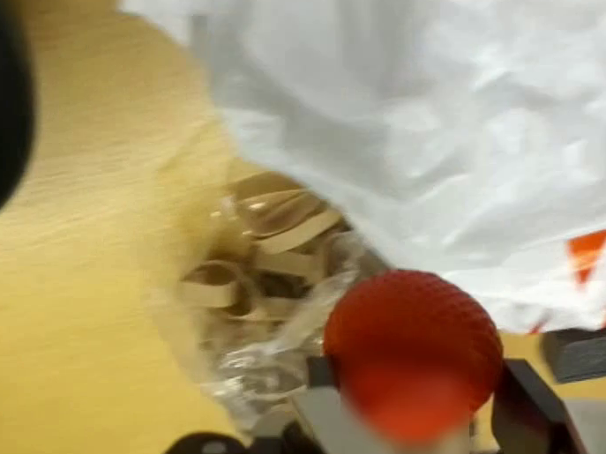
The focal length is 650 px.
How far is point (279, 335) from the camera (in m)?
0.353
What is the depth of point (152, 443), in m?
0.546
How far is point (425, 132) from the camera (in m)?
0.214
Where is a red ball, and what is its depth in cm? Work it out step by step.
Pixel: (410, 337)
Opposite edges: (378, 276), (452, 429)
Span in the image = √((452 - 378)² + (429 - 276)²) = 170 px
Actual span ≈ 4.2 cm
Depth = focal length · actual span / span in the image = 650 · 4.2 / 170 = 16.1 cm
